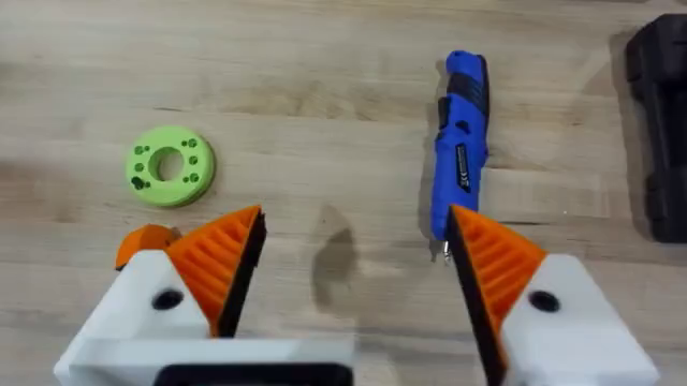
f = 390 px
From the lens, the point at (633, 97) is about 17.3 inches away.
As the crow flies, the point at (607, 75) to the point at (120, 112) is 21.9 inches.
Measured from the camera, the point at (208, 80) is 17.9 inches away.
The camera is separated from the point at (662, 248) by 16.1 inches.
